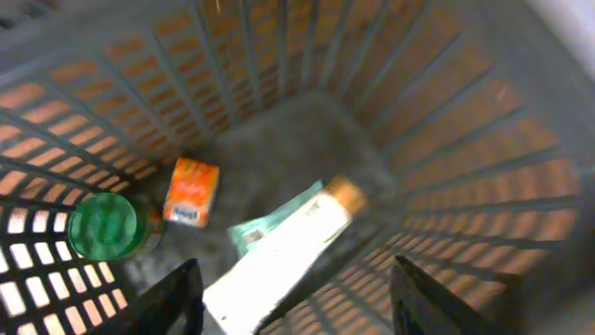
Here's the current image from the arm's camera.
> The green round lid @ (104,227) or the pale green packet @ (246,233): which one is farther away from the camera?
the pale green packet
